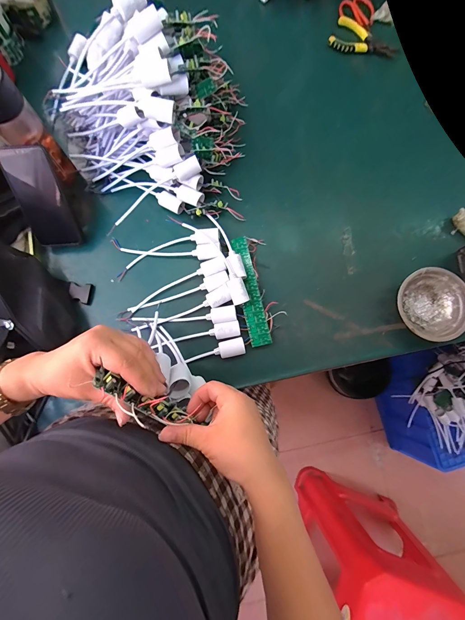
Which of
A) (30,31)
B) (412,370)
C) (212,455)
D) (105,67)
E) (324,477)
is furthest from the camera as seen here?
(324,477)

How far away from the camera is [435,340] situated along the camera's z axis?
51.8 centimetres

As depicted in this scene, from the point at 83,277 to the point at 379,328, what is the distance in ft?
1.82

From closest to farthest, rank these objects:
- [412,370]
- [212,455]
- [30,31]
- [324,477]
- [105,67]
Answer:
[212,455] < [105,67] < [30,31] < [412,370] < [324,477]

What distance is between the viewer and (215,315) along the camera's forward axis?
528mm

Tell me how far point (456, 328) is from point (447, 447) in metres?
0.67

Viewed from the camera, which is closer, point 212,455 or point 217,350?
point 212,455

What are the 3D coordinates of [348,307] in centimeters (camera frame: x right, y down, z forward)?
(21.8, -0.6, 55.9)

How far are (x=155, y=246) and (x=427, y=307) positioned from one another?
0.52 meters

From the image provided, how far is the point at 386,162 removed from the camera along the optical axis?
0.60 meters

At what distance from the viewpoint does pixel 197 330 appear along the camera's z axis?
1.735 feet

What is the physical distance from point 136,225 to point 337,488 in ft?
3.71

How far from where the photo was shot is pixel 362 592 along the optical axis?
2.413 feet

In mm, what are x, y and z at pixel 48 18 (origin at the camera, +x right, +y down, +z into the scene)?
(-389, -617, 629)

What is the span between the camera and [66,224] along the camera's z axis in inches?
22.52

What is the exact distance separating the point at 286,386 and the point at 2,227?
1072 millimetres

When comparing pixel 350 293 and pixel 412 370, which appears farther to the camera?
pixel 412 370

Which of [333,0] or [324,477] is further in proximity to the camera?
[324,477]

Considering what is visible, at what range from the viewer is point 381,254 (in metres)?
0.57

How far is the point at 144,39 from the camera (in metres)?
0.44

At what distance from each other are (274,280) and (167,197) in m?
0.26

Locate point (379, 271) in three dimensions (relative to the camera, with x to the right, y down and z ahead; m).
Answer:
(0.281, -0.073, 0.567)

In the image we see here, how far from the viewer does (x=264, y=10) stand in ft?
2.22
